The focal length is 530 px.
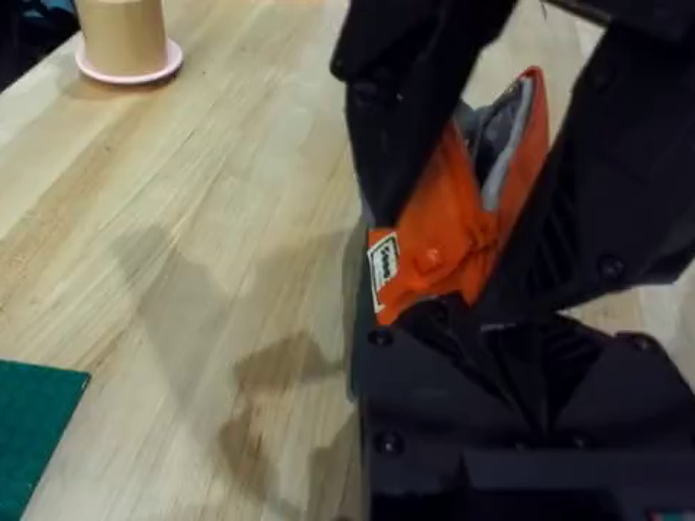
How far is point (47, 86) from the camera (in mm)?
395

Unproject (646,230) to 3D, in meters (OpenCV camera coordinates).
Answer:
(0.075, -0.007, 0.131)

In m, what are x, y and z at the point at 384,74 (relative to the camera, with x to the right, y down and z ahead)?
(0.012, -0.063, 0.178)

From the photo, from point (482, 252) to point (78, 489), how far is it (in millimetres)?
188

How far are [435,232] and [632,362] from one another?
0.09 m

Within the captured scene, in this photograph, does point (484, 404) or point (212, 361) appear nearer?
point (484, 404)

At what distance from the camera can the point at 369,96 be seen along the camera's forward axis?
18.6 centimetres

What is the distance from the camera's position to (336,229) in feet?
1.07

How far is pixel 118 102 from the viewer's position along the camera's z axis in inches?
15.45

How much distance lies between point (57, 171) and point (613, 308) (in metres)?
0.35

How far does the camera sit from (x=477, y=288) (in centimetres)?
20.7

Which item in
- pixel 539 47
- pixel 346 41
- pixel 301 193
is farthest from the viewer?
pixel 539 47

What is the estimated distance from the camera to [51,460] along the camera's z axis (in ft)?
0.71

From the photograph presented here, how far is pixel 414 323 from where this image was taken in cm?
17.2

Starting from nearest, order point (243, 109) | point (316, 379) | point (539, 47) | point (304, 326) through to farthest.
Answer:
1. point (316, 379)
2. point (304, 326)
3. point (243, 109)
4. point (539, 47)

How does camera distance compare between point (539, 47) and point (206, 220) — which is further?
point (539, 47)

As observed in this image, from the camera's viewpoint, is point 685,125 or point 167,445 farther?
point 167,445

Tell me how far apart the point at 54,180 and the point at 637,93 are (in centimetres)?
32.4

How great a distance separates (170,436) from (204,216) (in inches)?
5.49

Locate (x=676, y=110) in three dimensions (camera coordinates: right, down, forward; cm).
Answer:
(7.6, -3.5, 12.2)

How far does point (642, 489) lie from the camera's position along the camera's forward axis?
3.83 inches

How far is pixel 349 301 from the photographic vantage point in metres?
0.29

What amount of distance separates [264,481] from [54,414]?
0.315 ft
